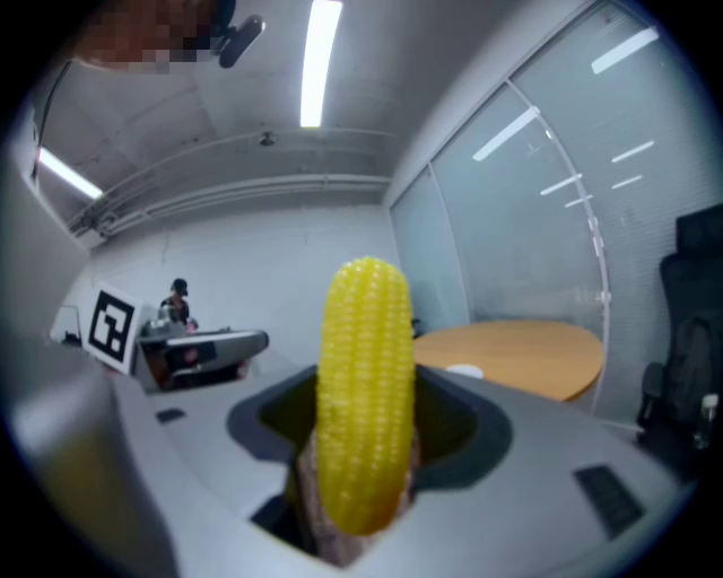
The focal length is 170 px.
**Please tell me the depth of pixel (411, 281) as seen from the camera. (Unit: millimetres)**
2303 mm.

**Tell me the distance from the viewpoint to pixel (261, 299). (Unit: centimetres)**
213.8 cm.

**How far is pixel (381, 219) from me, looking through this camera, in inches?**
107.5 in.

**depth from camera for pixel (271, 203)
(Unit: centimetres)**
229.7 cm.

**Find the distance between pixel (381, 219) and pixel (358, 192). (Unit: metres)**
0.623 m.

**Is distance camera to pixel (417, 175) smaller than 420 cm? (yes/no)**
Yes.

